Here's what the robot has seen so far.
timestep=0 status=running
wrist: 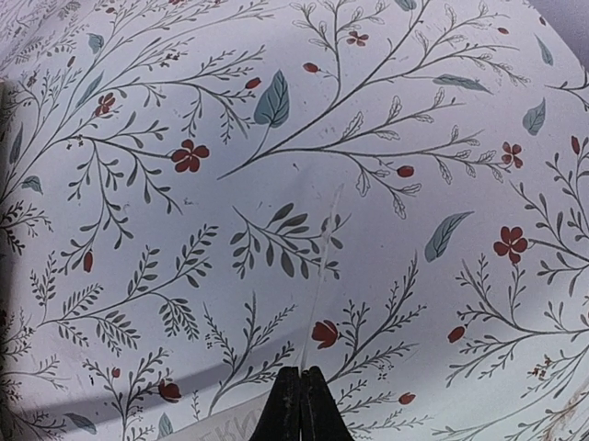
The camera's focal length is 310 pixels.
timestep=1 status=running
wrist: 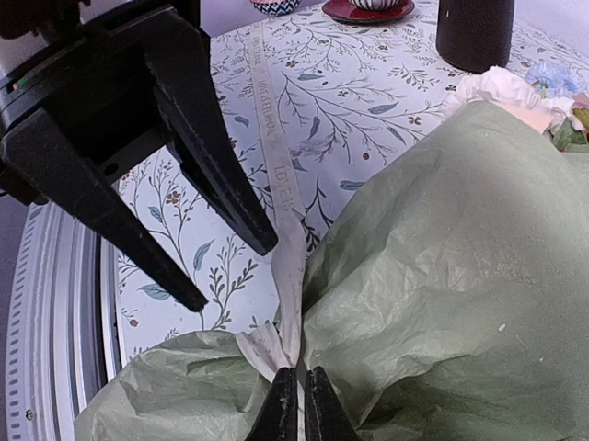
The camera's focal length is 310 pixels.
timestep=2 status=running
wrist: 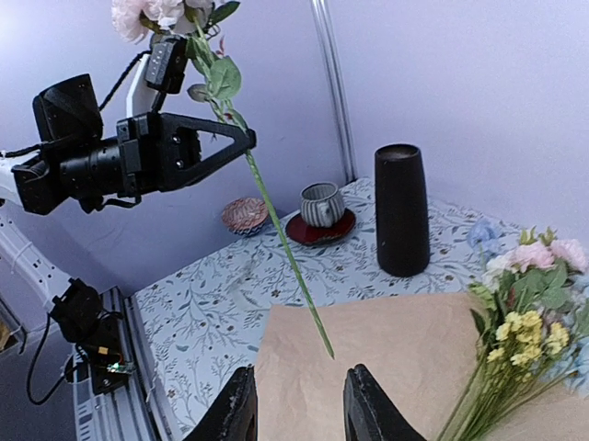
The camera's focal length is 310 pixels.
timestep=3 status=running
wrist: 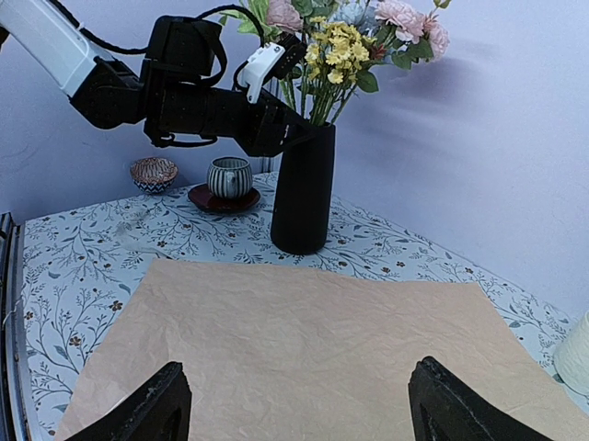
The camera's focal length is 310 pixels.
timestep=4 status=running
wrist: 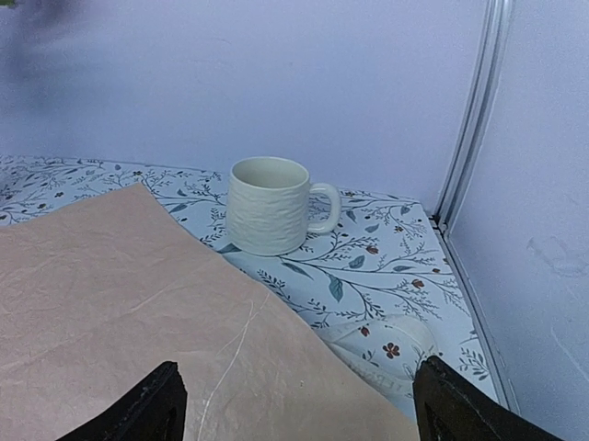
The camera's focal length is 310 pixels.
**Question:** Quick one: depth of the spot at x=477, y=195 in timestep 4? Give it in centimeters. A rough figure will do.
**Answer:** approximately 43 cm

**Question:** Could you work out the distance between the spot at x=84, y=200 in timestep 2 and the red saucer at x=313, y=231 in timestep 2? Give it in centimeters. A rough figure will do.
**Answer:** approximately 48 cm

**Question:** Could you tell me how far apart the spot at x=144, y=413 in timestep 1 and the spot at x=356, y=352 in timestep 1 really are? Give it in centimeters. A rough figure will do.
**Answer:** approximately 10 cm

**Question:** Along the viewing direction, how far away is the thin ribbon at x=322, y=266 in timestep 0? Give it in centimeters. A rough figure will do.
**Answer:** approximately 13 cm

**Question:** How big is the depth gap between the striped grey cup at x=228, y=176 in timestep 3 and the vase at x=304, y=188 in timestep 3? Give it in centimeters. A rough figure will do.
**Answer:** approximately 15 cm

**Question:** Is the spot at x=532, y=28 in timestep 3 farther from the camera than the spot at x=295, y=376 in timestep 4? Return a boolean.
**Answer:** true

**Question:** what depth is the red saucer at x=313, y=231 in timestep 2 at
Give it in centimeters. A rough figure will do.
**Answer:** approximately 68 cm

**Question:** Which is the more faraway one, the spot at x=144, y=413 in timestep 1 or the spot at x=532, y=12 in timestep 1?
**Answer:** the spot at x=532, y=12 in timestep 1

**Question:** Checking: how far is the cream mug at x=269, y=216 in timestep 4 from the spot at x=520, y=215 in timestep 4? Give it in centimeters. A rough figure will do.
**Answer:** approximately 30 cm

